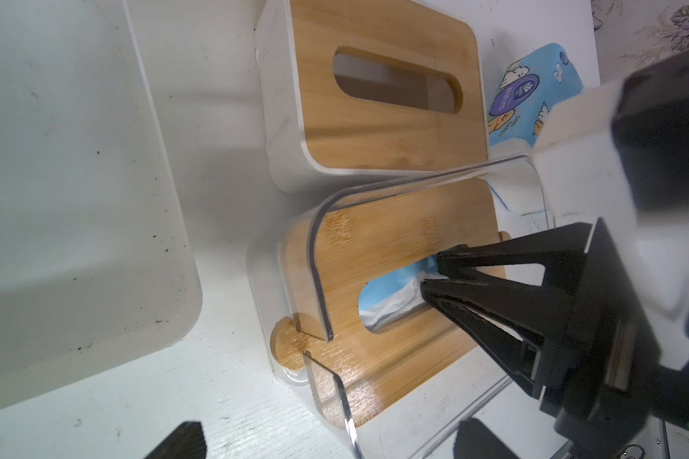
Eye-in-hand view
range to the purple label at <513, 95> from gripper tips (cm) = 36.5
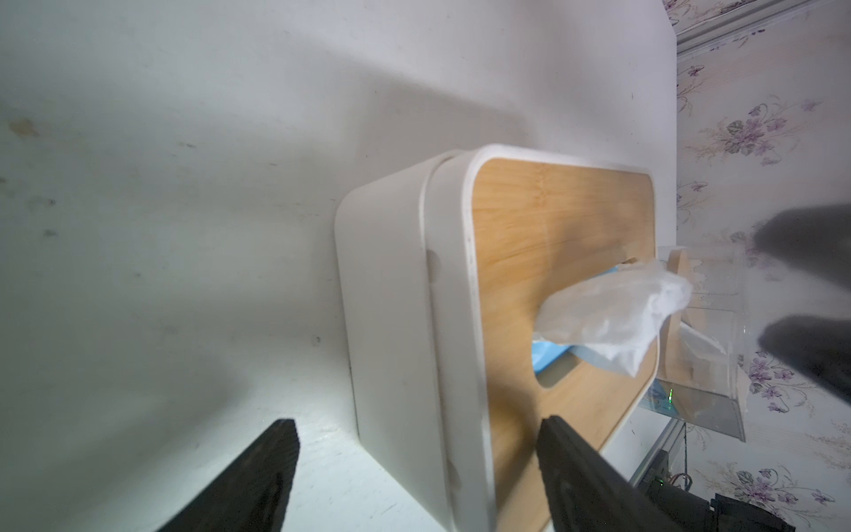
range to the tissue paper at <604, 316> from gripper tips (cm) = 6.8
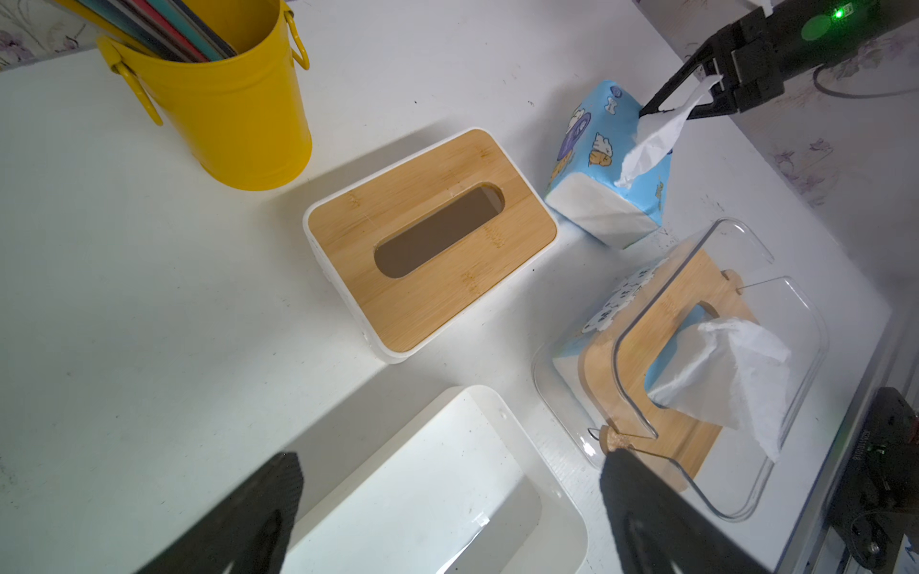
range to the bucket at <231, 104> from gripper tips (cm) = 22.8
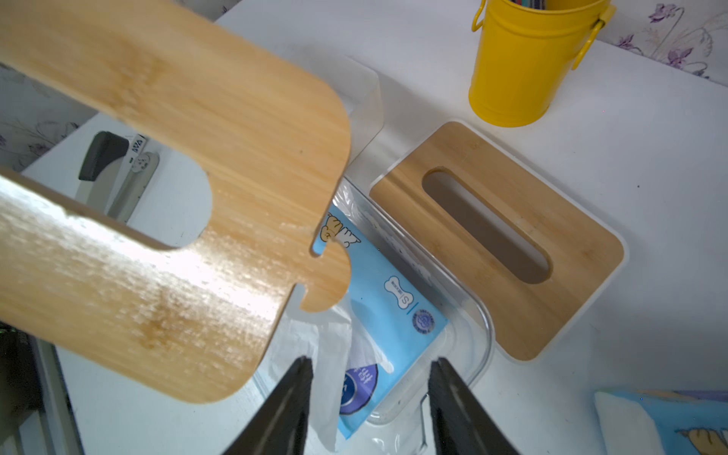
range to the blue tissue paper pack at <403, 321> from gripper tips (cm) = 8.8
